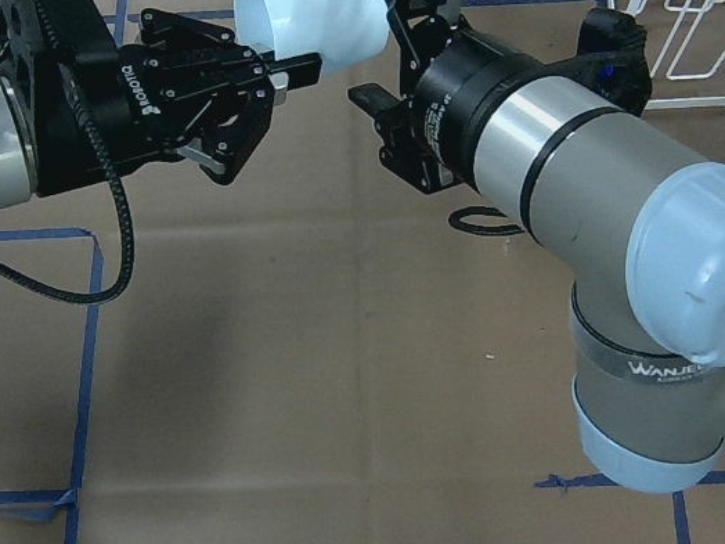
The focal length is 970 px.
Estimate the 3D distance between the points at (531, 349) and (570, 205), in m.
0.413
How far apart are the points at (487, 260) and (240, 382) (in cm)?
24.3
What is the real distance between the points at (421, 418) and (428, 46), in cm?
37.0
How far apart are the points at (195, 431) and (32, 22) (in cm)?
43.9
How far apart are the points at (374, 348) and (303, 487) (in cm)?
13.2
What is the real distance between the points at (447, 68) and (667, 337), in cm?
18.6
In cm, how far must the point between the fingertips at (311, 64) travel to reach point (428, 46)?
9.0
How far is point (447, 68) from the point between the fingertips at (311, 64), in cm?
12.2
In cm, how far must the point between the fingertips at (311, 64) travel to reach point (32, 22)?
19.1
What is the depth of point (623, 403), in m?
0.468
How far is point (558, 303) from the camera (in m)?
0.840
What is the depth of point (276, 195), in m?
0.900
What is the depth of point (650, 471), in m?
0.492
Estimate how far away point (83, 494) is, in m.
0.797
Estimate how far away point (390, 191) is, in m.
0.899
